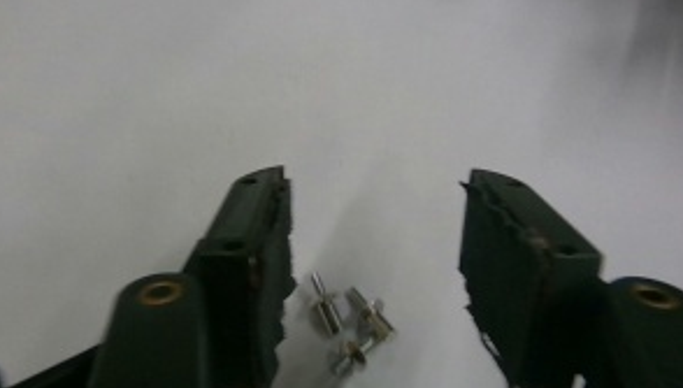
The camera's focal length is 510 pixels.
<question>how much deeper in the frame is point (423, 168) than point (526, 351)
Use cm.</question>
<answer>9.8</answer>
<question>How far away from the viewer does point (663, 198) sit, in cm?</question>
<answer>19.2</answer>
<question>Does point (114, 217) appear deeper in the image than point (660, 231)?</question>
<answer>no</answer>
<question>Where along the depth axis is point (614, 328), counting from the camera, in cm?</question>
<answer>6.6</answer>
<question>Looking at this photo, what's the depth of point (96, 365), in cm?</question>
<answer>5.8</answer>
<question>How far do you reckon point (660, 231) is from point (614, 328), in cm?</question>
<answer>14.3</answer>
